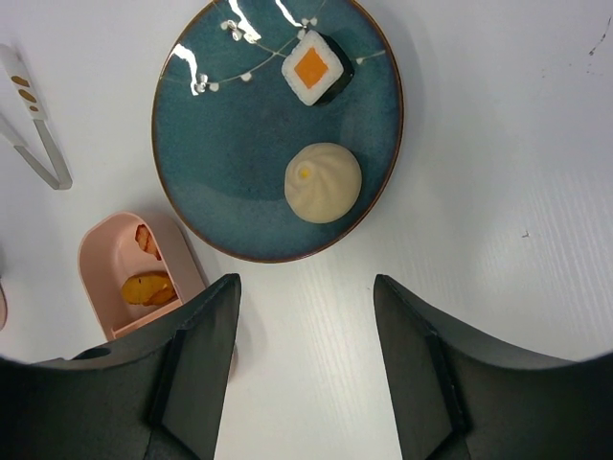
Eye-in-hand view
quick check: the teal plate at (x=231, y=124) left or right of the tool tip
left
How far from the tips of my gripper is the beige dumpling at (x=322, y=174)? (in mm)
121 millimeters
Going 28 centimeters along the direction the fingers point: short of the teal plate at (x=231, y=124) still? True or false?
false
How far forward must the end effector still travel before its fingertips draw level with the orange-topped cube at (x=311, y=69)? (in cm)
18.0 centimeters
